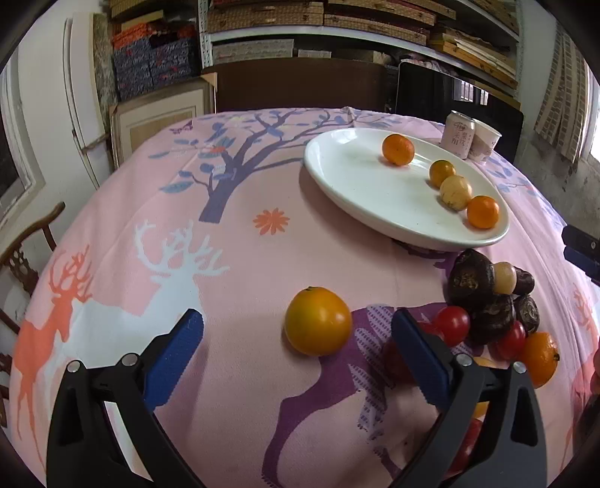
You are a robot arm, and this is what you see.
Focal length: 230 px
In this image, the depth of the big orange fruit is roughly 4 in.
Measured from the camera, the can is 13 in away.
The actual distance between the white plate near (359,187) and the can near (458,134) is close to 12 in.
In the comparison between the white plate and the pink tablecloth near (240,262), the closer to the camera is the pink tablecloth.
